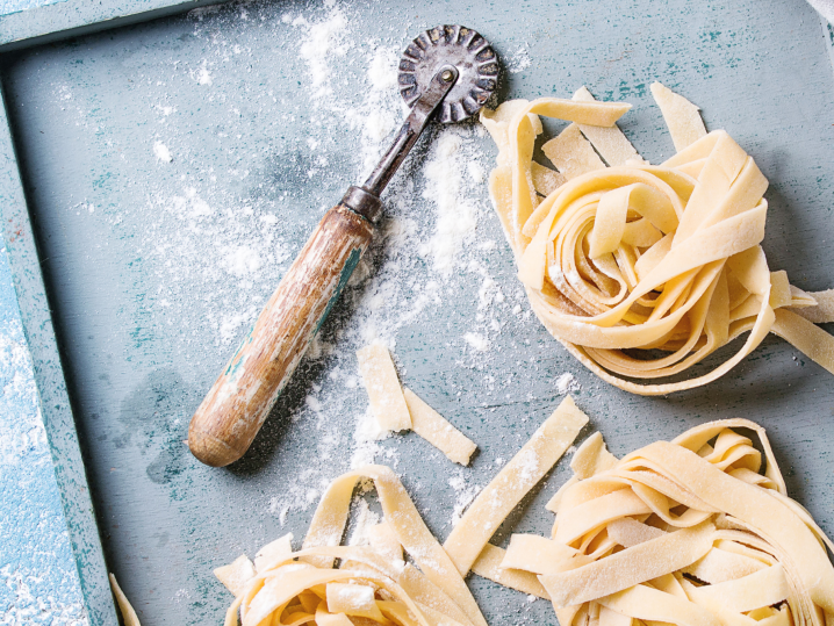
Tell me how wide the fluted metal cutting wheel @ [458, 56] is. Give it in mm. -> About 35mm, judging by the image.
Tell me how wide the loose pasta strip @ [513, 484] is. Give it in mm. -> About 12mm, judging by the image.
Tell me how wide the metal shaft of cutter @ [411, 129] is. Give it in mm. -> About 7mm, judging by the image.
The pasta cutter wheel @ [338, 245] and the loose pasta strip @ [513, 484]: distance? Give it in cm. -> approx 10.3cm
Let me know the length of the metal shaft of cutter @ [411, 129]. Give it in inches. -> I make the metal shaft of cutter @ [411, 129] about 2.1in.
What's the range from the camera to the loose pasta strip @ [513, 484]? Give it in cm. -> Depth: 28.9cm.
